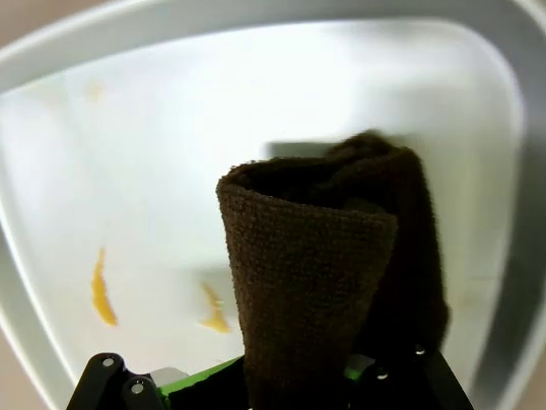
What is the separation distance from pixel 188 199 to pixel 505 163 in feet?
0.407

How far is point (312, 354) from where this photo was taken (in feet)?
0.289

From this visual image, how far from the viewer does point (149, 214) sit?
0.156 m

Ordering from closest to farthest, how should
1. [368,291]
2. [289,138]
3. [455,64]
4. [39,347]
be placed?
[368,291] < [455,64] < [289,138] < [39,347]

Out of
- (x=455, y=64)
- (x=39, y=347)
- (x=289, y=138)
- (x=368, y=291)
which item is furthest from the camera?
(x=39, y=347)

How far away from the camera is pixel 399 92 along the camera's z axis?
11.6cm

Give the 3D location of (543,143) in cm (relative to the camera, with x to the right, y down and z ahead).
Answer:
(9.5, -2.2, 10.4)

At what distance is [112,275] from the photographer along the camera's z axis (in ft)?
0.578

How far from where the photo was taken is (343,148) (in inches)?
5.02

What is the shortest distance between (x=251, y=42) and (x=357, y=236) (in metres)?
0.080

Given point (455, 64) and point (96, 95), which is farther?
point (96, 95)

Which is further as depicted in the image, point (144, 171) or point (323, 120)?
point (144, 171)

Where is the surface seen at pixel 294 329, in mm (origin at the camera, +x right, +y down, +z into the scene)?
(6, 30, 87)

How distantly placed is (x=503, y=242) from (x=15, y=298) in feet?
0.881

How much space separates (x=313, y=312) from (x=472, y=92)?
0.090 metres

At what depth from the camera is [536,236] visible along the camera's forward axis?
11.6 cm

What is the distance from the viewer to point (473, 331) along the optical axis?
0.464ft

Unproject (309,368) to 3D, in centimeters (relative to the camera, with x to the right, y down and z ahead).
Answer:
(1.0, 4.2, 8.9)

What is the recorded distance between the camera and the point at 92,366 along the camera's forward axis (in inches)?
3.78

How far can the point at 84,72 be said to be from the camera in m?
0.136

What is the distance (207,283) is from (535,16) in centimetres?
16.9

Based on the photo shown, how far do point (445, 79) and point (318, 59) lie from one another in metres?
0.044

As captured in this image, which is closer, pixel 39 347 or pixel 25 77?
pixel 25 77
